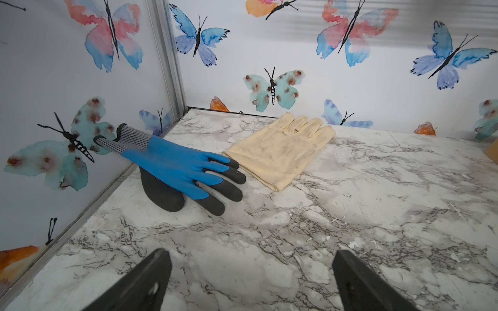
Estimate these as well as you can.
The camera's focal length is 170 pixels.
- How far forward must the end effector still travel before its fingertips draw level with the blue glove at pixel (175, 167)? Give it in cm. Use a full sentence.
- The fingertips would draw level with the blue glove at pixel (175, 167) after a forward move of 16.9cm.
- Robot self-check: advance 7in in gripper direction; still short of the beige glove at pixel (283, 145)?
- yes
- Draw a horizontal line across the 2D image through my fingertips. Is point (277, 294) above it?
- No.
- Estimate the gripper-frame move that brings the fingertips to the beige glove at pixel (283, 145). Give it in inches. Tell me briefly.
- Shift 2.6in to the right, 2.0in down and 10.5in forward.
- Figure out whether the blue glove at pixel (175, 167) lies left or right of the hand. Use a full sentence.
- Horizontally, the blue glove at pixel (175, 167) is offset from the gripper to the left.
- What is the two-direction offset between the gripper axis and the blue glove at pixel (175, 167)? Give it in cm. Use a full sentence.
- It's 11.6cm to the left and 4.3cm down in the gripper's frame.
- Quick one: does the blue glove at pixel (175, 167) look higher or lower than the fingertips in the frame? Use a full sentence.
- The blue glove at pixel (175, 167) is higher in the frame.
